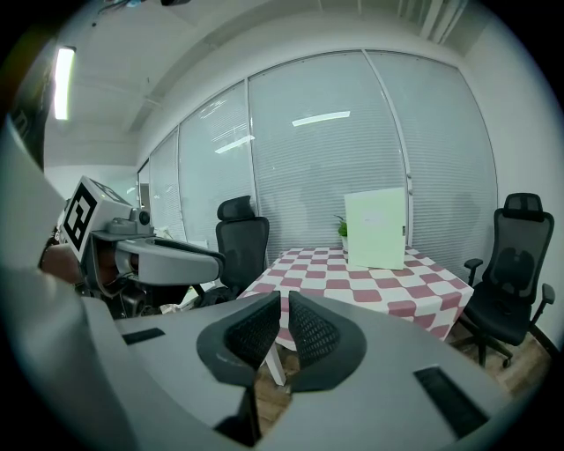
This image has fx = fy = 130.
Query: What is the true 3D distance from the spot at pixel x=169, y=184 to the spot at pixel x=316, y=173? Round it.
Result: It's about 188 cm.
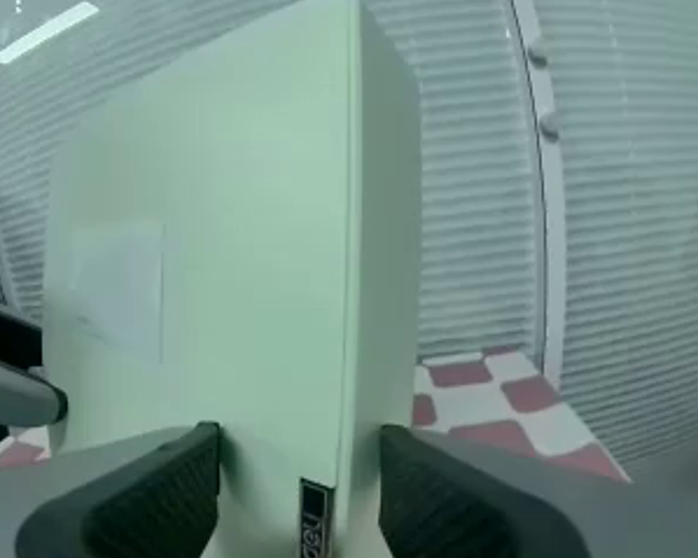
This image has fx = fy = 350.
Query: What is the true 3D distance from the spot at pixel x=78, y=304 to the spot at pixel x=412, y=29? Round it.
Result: It's about 55 cm.
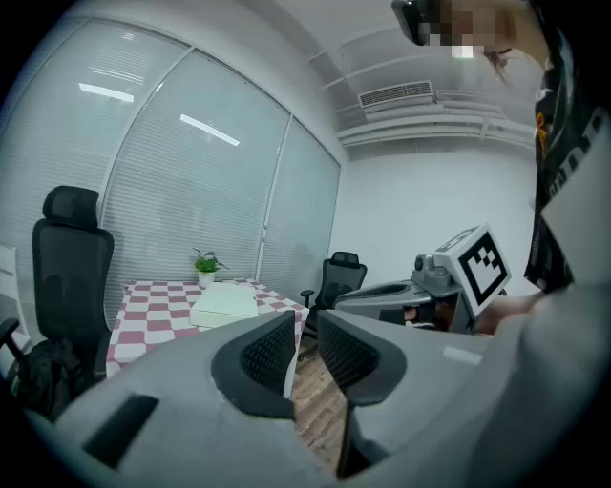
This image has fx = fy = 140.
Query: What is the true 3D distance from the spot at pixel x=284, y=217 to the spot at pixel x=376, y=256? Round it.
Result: It's about 125 cm.
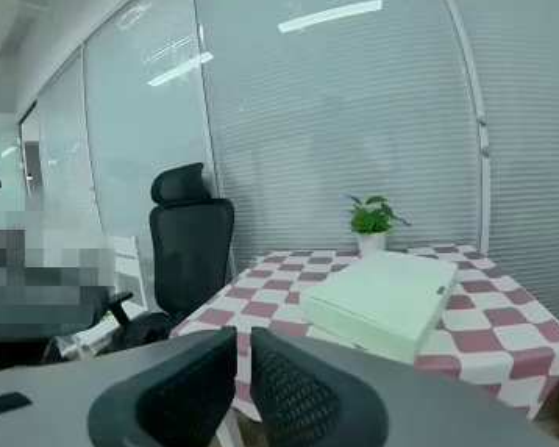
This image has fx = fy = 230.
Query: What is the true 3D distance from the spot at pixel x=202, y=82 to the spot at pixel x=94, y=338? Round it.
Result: It's about 137 cm.
